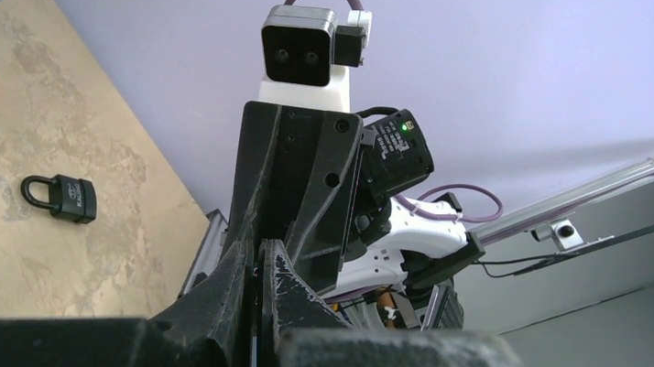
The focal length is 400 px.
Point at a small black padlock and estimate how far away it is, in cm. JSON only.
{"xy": [70, 205], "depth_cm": 47.0}
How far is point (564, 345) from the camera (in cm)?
272.6
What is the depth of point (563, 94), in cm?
70.8
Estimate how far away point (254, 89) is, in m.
0.748
